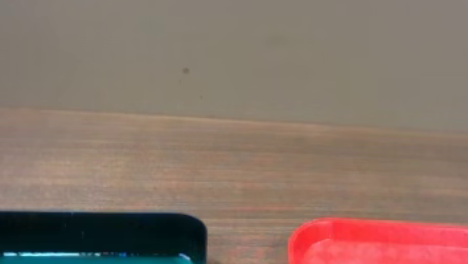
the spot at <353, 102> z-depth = 23.7 inches
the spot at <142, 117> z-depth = 24.0 inches
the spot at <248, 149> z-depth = 21.3 inches
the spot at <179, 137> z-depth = 22.0 inches
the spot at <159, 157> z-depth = 20.2 inches
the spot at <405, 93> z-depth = 23.4 inches
